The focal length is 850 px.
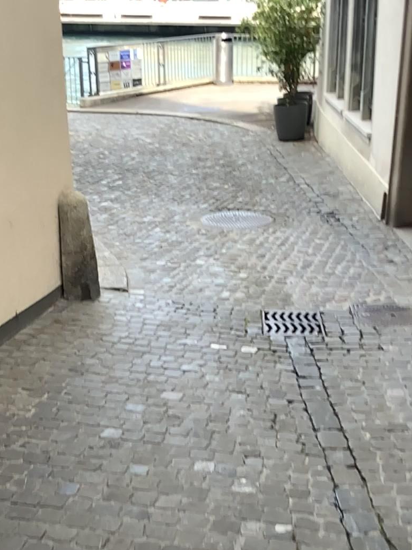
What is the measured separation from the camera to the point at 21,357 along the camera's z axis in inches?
175

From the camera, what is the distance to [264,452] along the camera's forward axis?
3484mm

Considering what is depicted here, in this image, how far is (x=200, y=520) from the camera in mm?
2948

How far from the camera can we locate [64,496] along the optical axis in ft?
10.1

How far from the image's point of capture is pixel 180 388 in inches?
162

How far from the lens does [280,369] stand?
4.45 m

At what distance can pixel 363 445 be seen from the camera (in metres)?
3.57

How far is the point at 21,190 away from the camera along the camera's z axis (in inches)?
192

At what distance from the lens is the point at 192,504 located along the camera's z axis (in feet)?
10.0
